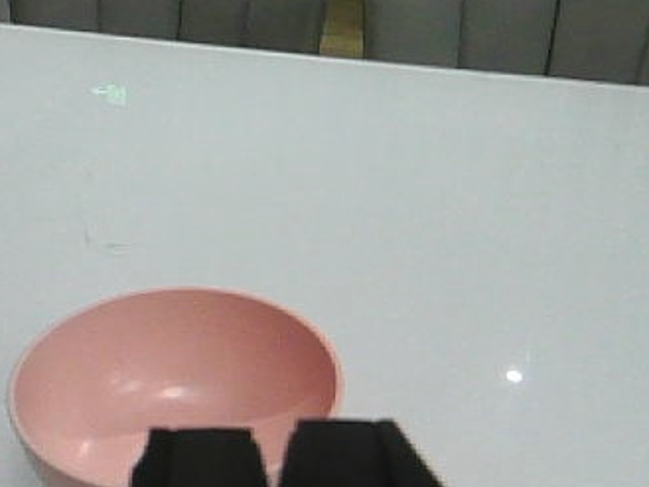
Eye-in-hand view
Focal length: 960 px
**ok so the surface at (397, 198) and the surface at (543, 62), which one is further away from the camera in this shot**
The surface at (543, 62).

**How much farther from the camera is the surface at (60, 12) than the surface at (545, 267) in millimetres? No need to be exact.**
724 millimetres.

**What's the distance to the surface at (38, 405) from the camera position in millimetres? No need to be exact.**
393 millimetres.

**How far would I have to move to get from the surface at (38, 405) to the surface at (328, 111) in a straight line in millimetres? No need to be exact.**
456 millimetres.

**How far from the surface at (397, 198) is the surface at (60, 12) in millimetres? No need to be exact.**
822 millimetres.

